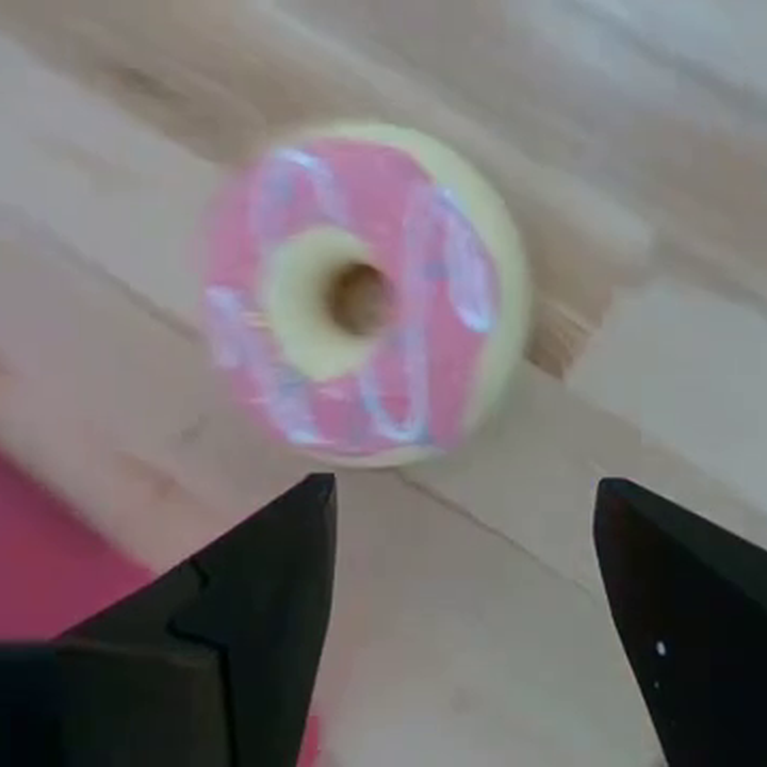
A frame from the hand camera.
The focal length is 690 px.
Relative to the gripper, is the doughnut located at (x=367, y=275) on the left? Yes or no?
yes
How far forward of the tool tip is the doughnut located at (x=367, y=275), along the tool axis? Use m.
About 0.070 m.
